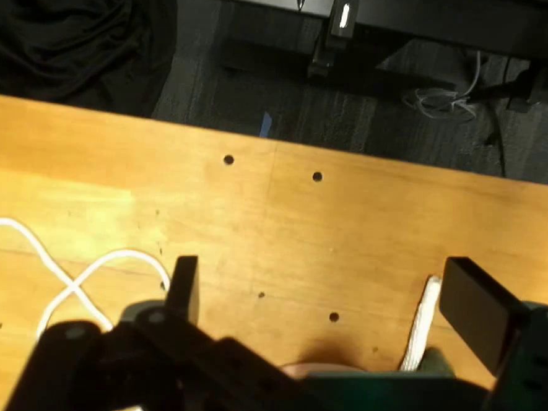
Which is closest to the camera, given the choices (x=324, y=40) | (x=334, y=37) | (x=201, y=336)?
(x=201, y=336)

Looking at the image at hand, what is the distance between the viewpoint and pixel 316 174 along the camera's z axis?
40.7cm

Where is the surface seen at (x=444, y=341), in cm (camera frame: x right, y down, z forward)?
(15.5, 12.5, 42.8)

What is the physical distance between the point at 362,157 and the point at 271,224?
100 millimetres

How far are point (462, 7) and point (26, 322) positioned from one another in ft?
1.66

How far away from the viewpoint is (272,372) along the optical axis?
8.8cm

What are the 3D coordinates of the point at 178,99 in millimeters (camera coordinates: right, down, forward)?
(-271, -299, 1271)

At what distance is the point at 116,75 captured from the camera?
124.0 centimetres

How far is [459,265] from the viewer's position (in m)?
0.15

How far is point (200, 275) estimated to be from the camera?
418 millimetres

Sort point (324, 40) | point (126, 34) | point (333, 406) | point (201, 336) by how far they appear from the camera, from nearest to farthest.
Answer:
point (333, 406)
point (201, 336)
point (324, 40)
point (126, 34)

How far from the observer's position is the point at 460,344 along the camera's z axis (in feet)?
1.41

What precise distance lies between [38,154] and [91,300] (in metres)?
0.14

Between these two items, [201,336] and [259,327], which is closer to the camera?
[201,336]

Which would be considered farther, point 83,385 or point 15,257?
point 15,257

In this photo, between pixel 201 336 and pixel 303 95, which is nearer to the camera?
pixel 201 336

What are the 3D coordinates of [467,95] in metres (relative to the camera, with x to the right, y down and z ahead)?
(0.500, -0.287, 1.234)

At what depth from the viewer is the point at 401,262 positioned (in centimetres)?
41.8

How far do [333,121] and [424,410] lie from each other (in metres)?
1.23

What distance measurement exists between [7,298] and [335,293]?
313 mm

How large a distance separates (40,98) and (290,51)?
2.322 feet

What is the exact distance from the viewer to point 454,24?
435 millimetres

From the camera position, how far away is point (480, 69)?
49.03 inches
